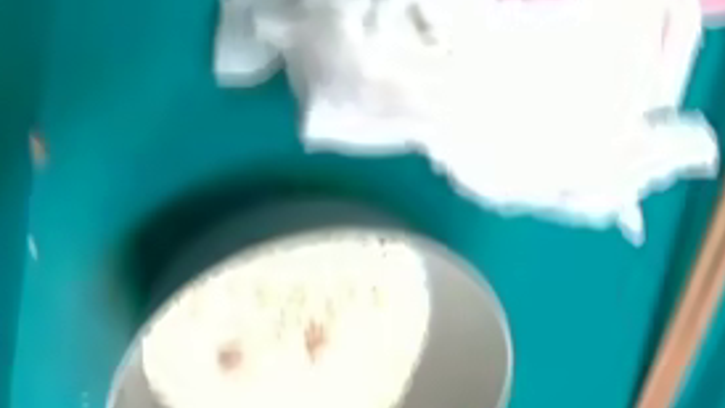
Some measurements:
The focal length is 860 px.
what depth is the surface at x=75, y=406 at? 11.6in.
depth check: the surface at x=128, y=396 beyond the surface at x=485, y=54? Yes.
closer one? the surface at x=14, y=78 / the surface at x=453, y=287 The surface at x=14, y=78.
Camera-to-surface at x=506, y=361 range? 11.0in.
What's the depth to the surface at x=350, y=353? 11.4in.
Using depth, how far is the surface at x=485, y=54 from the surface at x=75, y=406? 7.0in.
